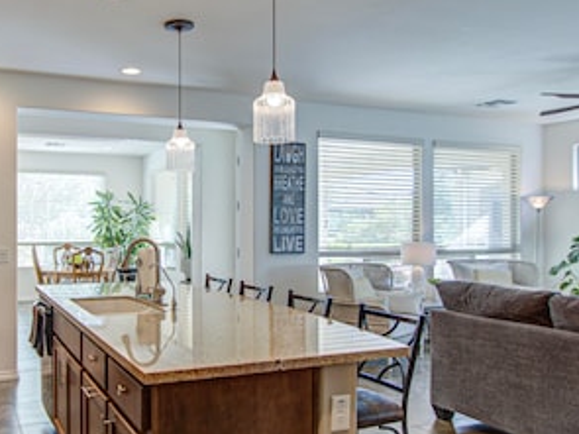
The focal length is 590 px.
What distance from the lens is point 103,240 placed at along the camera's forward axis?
30.3ft

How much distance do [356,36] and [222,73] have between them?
53.5 inches

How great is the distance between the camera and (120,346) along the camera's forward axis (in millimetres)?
2038

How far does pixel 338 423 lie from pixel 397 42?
3.06 metres

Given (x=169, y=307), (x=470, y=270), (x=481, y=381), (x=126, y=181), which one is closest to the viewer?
(x=169, y=307)

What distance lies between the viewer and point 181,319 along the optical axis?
265 centimetres

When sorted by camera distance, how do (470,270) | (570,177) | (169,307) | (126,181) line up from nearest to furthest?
(169,307)
(470,270)
(570,177)
(126,181)

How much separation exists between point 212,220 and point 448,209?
285 cm

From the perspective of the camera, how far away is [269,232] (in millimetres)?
6091

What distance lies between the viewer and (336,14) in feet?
12.1

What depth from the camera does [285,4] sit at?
3.49 meters

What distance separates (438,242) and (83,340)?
18.4ft

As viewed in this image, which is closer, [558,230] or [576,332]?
[576,332]

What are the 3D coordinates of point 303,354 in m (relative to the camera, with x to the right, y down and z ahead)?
(0.03, 0.45, 1.99)

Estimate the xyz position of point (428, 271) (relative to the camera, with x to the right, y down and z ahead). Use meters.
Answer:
(1.55, 0.63, 7.14)

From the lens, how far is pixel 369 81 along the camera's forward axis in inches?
219

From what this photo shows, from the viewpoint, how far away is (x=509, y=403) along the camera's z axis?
145 inches

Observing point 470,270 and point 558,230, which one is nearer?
point 470,270

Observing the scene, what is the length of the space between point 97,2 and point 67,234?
693 centimetres

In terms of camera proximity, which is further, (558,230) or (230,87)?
(558,230)

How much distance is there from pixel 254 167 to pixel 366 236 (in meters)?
1.68

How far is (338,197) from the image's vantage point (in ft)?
22.0

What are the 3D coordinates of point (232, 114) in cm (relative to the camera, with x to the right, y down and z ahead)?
(-58, -100, 579)
